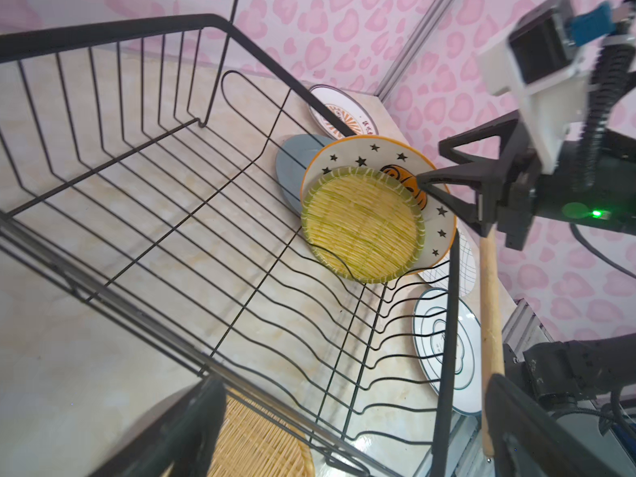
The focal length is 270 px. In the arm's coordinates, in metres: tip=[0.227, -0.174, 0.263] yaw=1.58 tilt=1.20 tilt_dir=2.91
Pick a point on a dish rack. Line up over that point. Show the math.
Dish rack: pixel (129, 192)
Where the gripper would land: (212, 438)
Offset right in the image ~ -0.160 m
Offset up in the image ~ 0.221 m
Image right, in the arm's axes = (cos(yaw), sin(yaw)) = (cos(1.58), sin(1.58)) = (-0.009, 1.000)
Image up, in the arm's axes = (-sin(yaw), cos(yaw)) = (-1.000, -0.009)
Move = offset right * image right + offset up * image up = -0.160 * (-0.009, 1.000) + 0.221 * (-1.000, -0.009) = (-0.220, -0.162) m
Target = tip + move = (0.227, -0.174) + (-0.220, -0.162) = (0.007, -0.336) m
Distance to move = sqrt((-0.220)**2 + (-0.162)**2) = 0.273 m
Lined up before moving (within 0.02 m)? 0.273 >= 0.02, so no
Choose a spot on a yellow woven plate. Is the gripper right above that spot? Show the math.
Yellow woven plate: pixel (361, 218)
Where the gripper would land: (212, 438)
Offset right in the image ~ 0.105 m
Offset up in the image ~ 0.230 m
Image right, in the arm's axes = (cos(yaw), sin(yaw)) = (cos(1.58), sin(1.58)) = (-0.009, 1.000)
Image up, in the arm's axes = (-sin(yaw), cos(yaw)) = (-1.000, -0.009)
Move = offset right * image right + offset up * image up = 0.105 * (-0.009, 1.000) + 0.230 * (-1.000, -0.009) = (-0.231, 0.103) m
Target = tip + move = (0.227, -0.174) + (-0.231, 0.103) = (-0.004, -0.071) m
Distance to move = sqrt((-0.231)**2 + 0.103**2) = 0.253 m
Lined up (within 0.02 m)? 0.253 >= 0.02, so no
